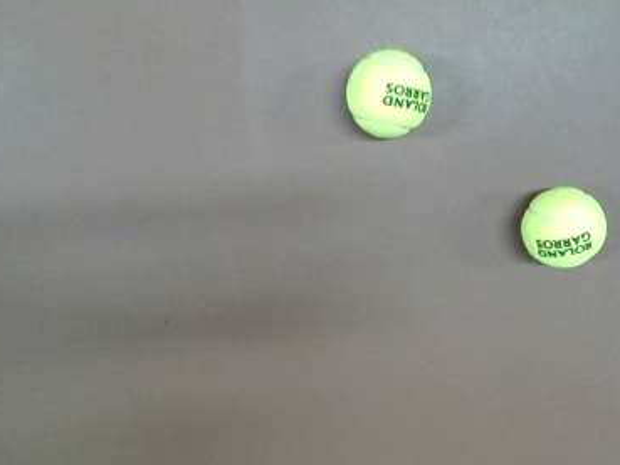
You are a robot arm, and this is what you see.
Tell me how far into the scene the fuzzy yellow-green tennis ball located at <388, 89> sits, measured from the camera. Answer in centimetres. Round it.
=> 49 cm
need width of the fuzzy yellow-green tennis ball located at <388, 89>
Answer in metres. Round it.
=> 0.06 m
